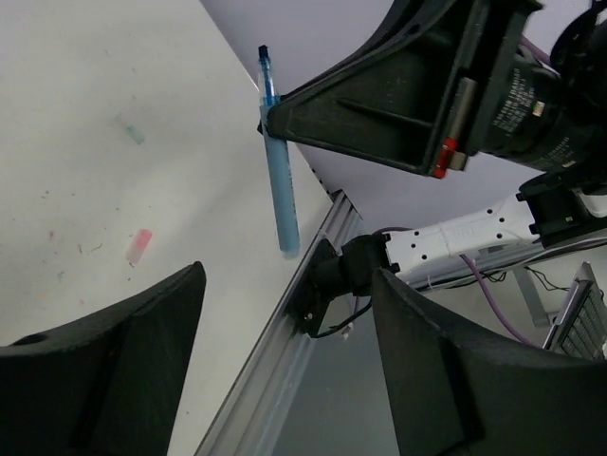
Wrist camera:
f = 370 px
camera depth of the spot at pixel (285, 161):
7.0 in.
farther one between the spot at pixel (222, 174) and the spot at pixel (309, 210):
The spot at pixel (309, 210).
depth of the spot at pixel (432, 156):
7.0 in.
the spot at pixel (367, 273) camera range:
21.3 in.
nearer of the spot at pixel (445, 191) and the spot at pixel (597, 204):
The spot at pixel (597, 204).
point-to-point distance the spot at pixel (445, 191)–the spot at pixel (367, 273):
13.9 in.
